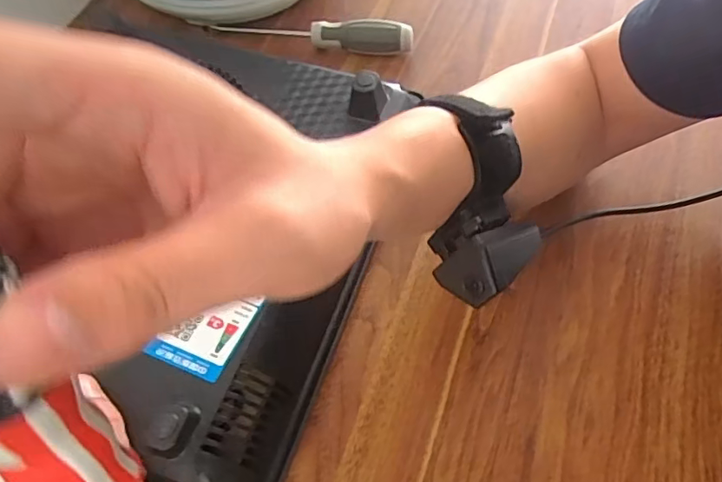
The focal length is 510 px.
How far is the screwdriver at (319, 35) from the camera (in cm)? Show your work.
Opposite edges: (214, 31), (413, 31)
Physical size parallel to the image plane ≈ 17.8 cm
Size in pixels = 413 - 214 = 199 px
Distance = focal length × physical size / size in pixels = 510 × 17.8 / 199 = 45.6 cm
